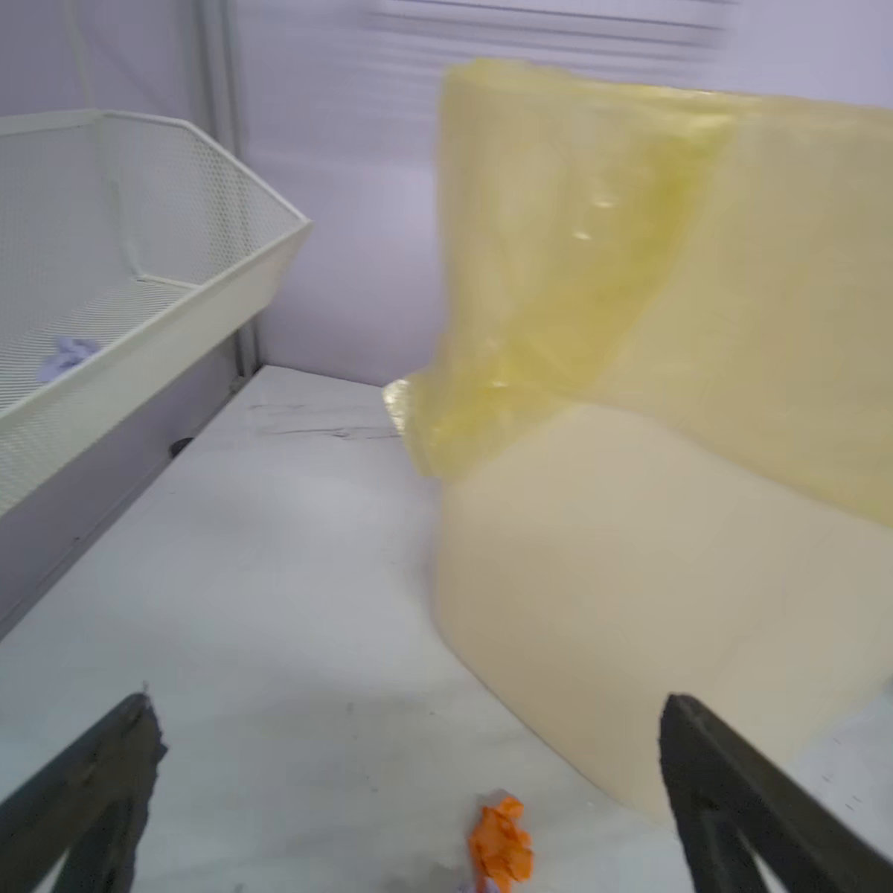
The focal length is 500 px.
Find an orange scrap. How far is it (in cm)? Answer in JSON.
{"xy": [501, 843], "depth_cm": 22.5}
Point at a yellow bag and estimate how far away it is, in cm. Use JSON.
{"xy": [816, 343], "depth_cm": 10.9}
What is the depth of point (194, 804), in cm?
23.4
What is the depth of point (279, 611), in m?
0.32
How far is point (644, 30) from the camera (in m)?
0.36
